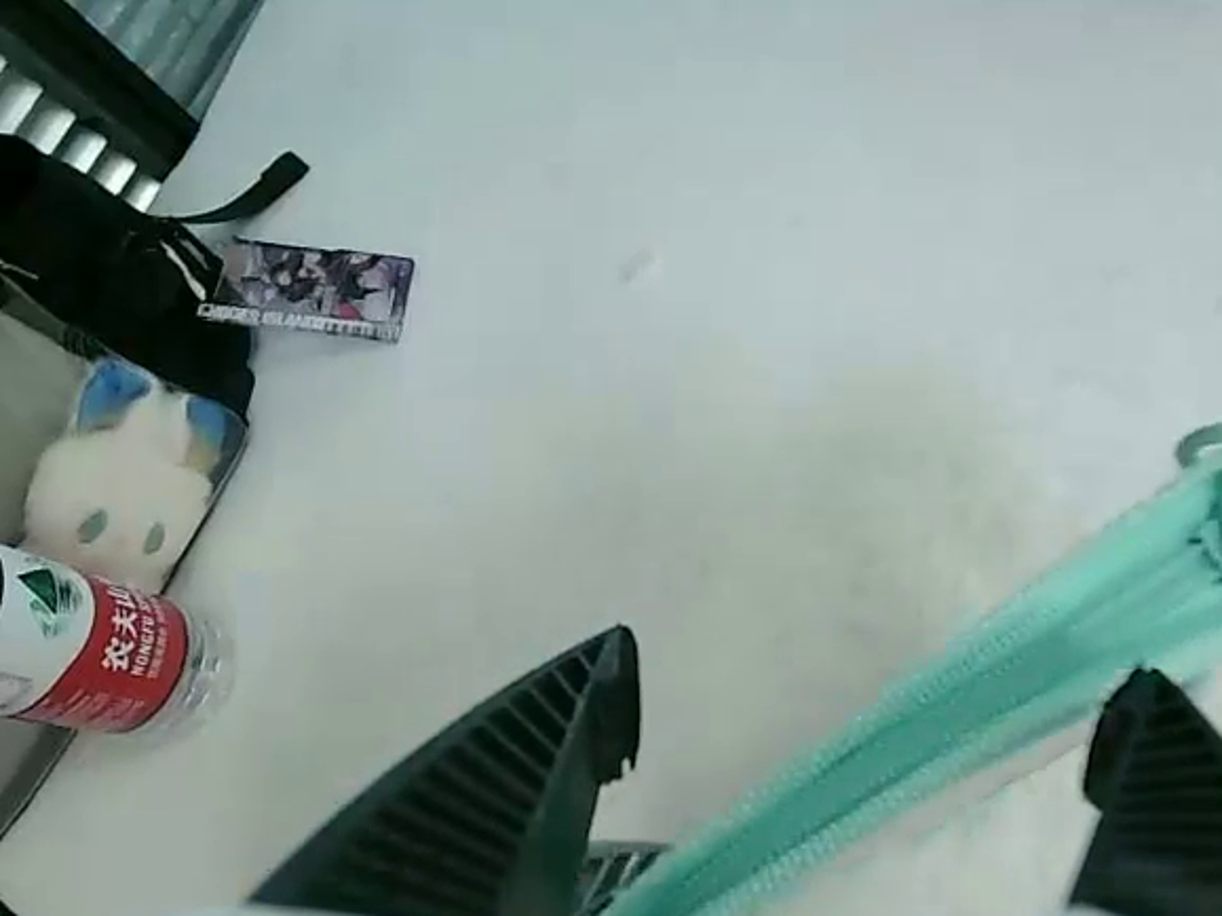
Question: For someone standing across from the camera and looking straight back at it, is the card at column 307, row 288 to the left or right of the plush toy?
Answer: Left.

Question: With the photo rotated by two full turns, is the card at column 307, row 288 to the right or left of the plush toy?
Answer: Right.

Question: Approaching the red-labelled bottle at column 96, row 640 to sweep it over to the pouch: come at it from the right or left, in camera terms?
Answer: Left.

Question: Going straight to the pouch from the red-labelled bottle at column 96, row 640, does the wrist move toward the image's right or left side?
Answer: Right.

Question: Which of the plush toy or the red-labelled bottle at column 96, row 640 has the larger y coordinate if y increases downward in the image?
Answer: The red-labelled bottle.

